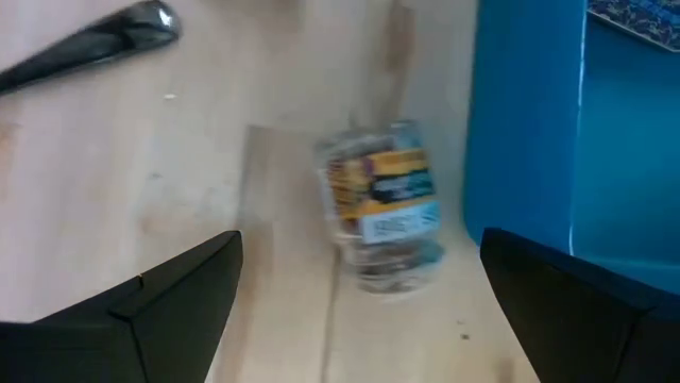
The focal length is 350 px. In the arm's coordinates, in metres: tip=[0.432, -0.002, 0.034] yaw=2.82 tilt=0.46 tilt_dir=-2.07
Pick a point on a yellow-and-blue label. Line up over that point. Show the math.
Yellow-and-blue label: at (383, 213)
Where the gripper would land: (370, 247)
Offset right in the picture: about 0.003 m
Offset up in the picture: about 0.012 m
Picture right, in the arm's axes = (cos(yaw), sin(yaw)) = (cos(2.82), sin(2.82)) = (-0.949, 0.316)
Picture up, in the arm's axes = (-sin(yaw), cos(yaw)) = (-0.316, -0.949)
Move = offset right * picture right + offset up * picture up = 0.003 * (-0.949, 0.316) + 0.012 * (-0.316, -0.949) = (-0.007, -0.010) m
Goal = tip + move = (0.432, -0.002) + (-0.007, -0.010) = (0.425, -0.012) m
Distance to move = sqrt((-0.007)^2 + (-0.010)^2) = 0.012 m
Lined up before the move (within 0.02 m)? 0.012 < 0.02, so yes
